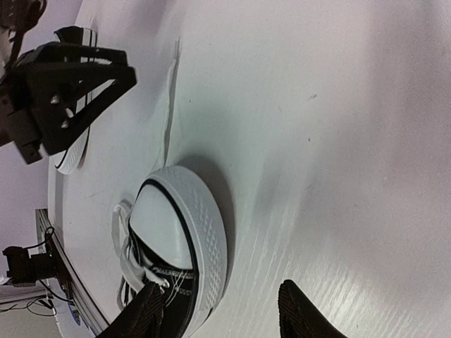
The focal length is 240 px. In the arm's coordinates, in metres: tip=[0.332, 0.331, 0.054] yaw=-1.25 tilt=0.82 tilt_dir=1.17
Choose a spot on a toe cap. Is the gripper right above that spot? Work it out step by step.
Toe cap: at (169, 218)
Where the gripper would land: (283, 255)
Gap right in the image ≈ -0.056 m
Gap up in the image ≈ 0.024 m
Image right, in the arm's axes = (cos(yaw), sin(yaw)) = (cos(-1.25), sin(-1.25)) = (0.315, -0.949)
Image up, in the arm's axes = (-sin(yaw), cos(yaw)) = (0.949, 0.315)
Move = gap right × image right + gap up × image up = -0.056 × (0.315, -0.949) + 0.024 × (0.949, 0.315) = (0.005, 0.061) m
Goal = tip + move = (0.332, 0.331) + (0.005, 0.061) = (0.337, 0.392) m
Distance to move = √(0.005² + 0.061²) = 0.061 m
Lined up (within 0.02 m)? 0.061 ≥ 0.02, so no
